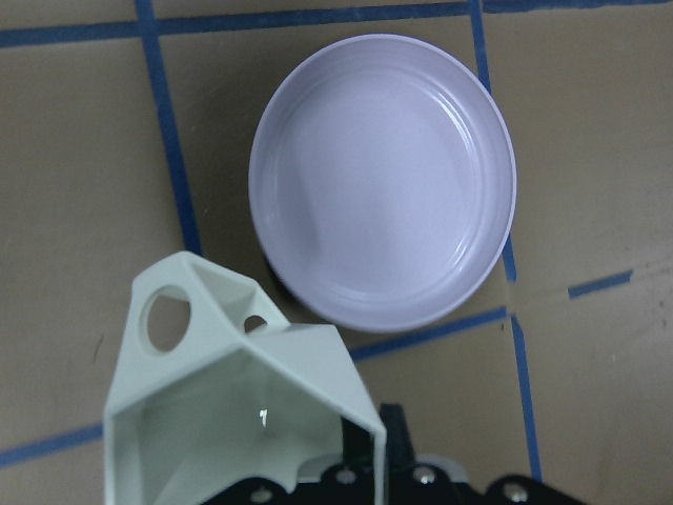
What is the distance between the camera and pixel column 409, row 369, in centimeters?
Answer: 37.6 centimeters
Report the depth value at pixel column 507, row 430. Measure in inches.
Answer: 16.1 inches
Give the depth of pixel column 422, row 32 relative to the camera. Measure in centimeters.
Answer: 36.1 centimeters
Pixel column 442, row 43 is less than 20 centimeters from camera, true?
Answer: no
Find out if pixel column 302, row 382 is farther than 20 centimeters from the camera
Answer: no
